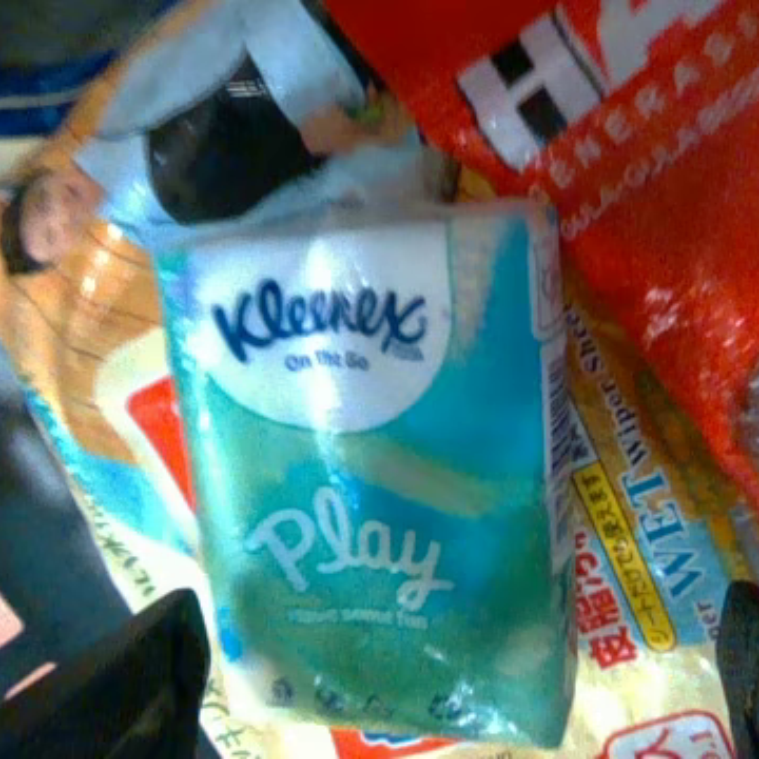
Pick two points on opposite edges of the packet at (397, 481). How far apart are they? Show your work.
Real size ≈ 5.0 cm
Edge pixels: (198, 495), (566, 470)
Apparent size = √((566 - 198)² + (495 - 470)²) = 369 px
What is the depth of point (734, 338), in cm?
9.2
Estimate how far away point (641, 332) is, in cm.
9.7
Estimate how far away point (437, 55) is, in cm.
9.8
